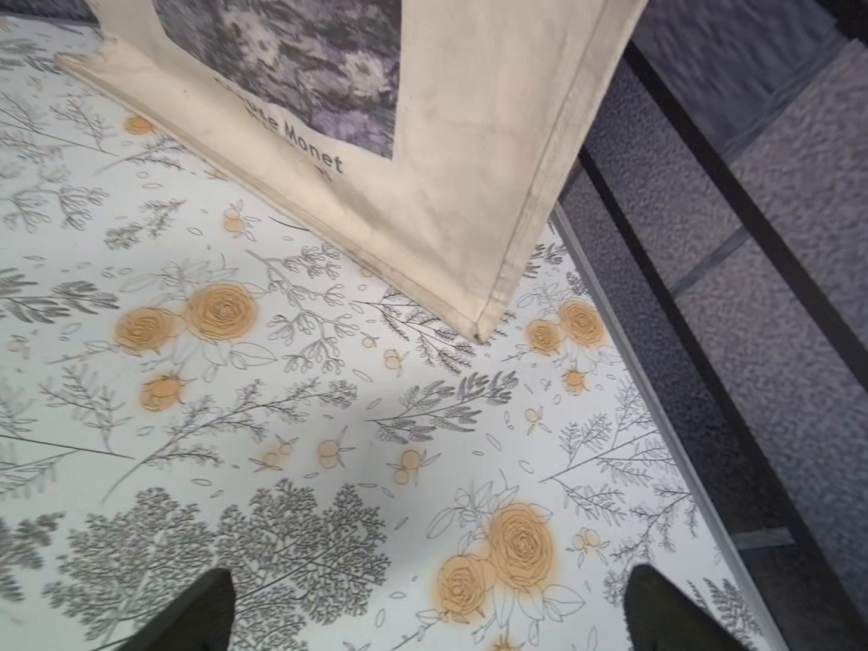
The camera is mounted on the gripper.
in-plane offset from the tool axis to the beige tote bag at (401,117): Left 0.01 metres; up 0.10 metres
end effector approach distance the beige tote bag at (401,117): 0.20 metres
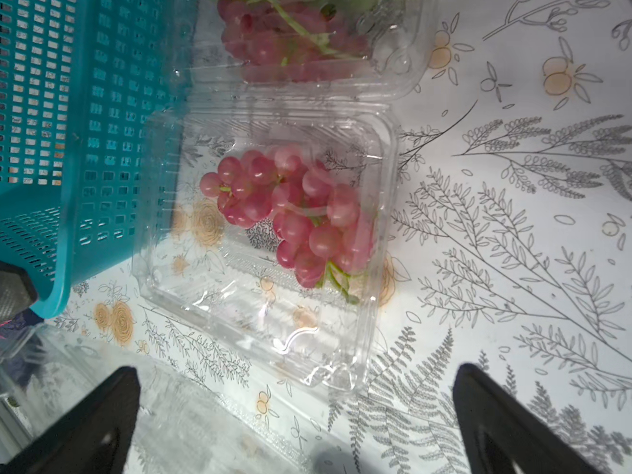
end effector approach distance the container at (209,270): 0.17 metres
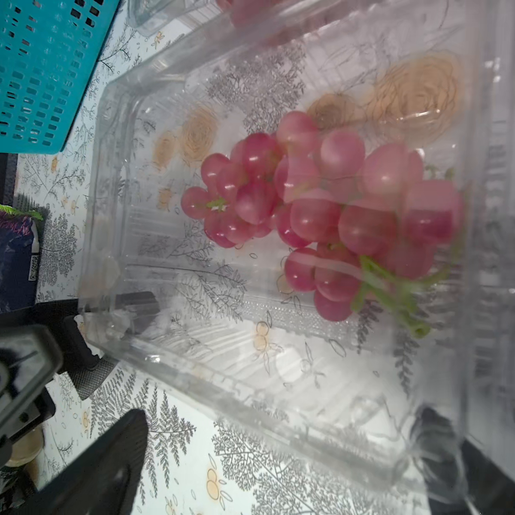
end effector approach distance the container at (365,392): 0.03 metres
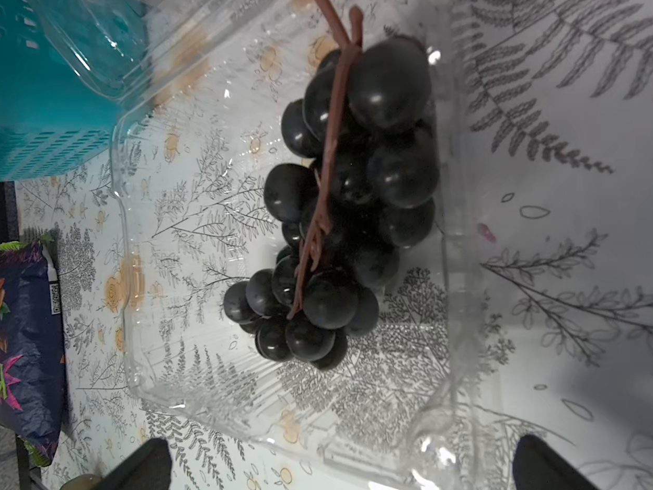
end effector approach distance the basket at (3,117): 0.14 metres
